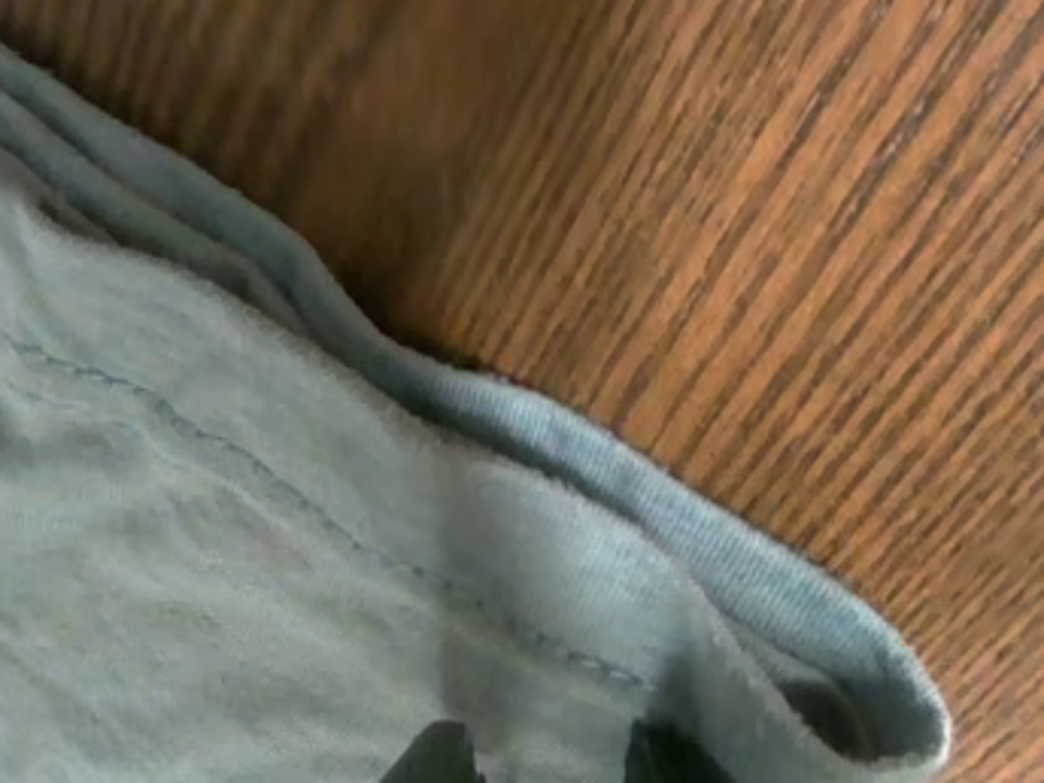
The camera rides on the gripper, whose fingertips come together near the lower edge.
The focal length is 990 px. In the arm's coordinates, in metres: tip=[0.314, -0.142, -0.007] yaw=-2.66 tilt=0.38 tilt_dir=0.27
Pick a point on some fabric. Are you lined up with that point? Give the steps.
Fabric: at (71, 541)
Where the gripper would land: (563, 752)
Gap right in the picture ≈ -0.063 m
Gap up in the picture ≈ 0.011 m
Picture right, in the arm's axes = (cos(yaw), sin(yaw)) = (cos(-2.66), sin(-2.66)) = (-0.886, -0.463)
Picture up, in the arm's axes = (-sin(yaw), cos(yaw)) = (0.463, -0.886)
Move = gap right × picture right + gap up × picture up = -0.063 × (-0.886, -0.463) + 0.011 × (0.463, -0.886) = (0.061, 0.019) m
Goal = tip + move = (0.314, -0.142) + (0.061, 0.019) = (0.375, -0.123) m
Length of the move = √(0.061² + 0.019²) = 0.064 m
Lined up (within 0.02 m)? 0.064 ≥ 0.02, so no
